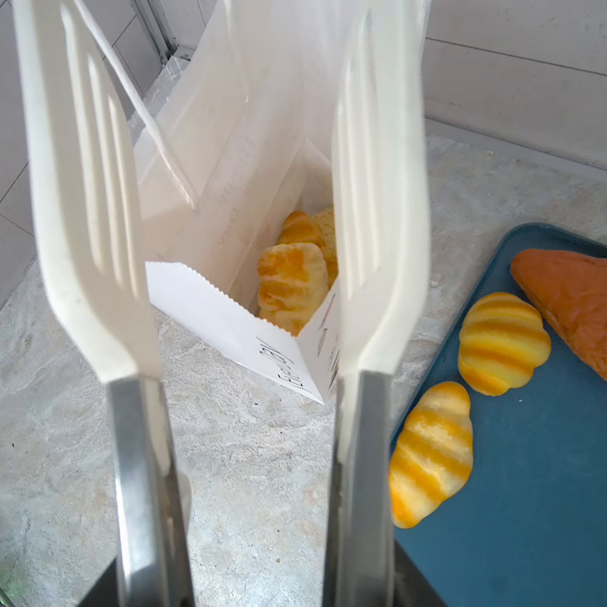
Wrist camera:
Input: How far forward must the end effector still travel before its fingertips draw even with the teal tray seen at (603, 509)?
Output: Ignoring sideways offset, the teal tray seen at (603, 509) is ahead of the fingertips along the tool axis by 5.1 inches.
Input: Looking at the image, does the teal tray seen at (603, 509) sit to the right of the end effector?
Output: yep
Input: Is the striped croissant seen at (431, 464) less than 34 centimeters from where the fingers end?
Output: yep
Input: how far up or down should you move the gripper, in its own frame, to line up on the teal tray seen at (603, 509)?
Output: The TCP, moving up or down in the gripper's frame to center on the teal tray seen at (603, 509), needs to go 6.7 inches down.
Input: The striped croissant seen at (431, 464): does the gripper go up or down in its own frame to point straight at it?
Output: In the gripper's frame, the vertical direction toward the striped croissant seen at (431, 464) is down.
